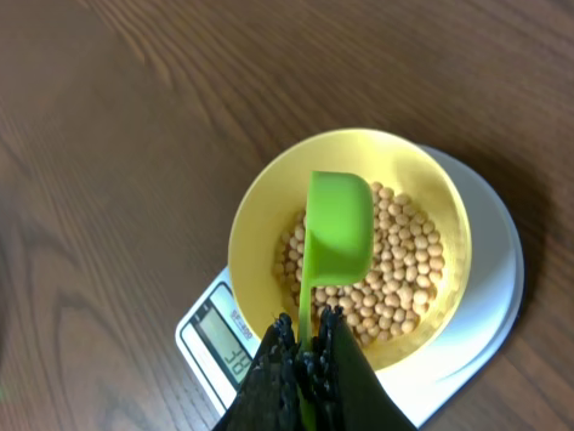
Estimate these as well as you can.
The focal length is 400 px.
Input: The spot at pixel (256,282): less than 32 cm from camera?
Output: yes
Input: Is the camera more than 50 cm away from the spot at pixel (549,270)?
Output: no
Input: hey which is further back, the spot at pixel (126,83) or the spot at pixel (387,328)
Tell me briefly.
Output: the spot at pixel (126,83)
Input: distance camera the spot at pixel (396,73)
Tell me briefly.
Output: Close to 29.2 cm.
